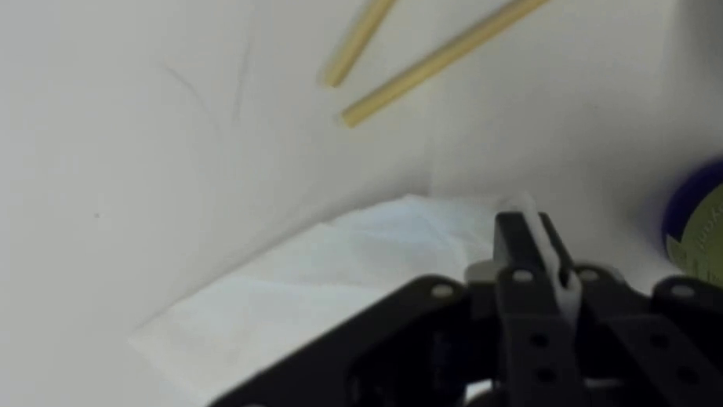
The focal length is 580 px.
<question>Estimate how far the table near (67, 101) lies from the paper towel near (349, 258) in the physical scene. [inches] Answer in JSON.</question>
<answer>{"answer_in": 4.0}</answer>
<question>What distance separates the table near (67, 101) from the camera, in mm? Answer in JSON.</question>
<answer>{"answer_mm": 182}</answer>
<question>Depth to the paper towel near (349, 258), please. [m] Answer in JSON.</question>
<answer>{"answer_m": 0.211}</answer>
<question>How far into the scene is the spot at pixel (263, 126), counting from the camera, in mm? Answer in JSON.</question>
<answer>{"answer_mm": 190}</answer>
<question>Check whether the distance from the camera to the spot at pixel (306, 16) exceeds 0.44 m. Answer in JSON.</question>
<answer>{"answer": false}</answer>
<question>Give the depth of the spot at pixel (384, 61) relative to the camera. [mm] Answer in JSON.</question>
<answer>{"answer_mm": 185}</answer>
